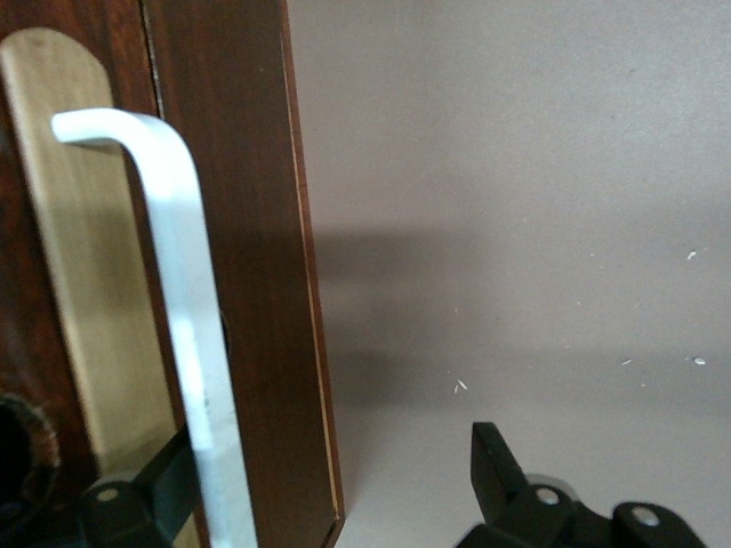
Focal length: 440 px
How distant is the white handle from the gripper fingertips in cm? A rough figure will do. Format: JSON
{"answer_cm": 12}
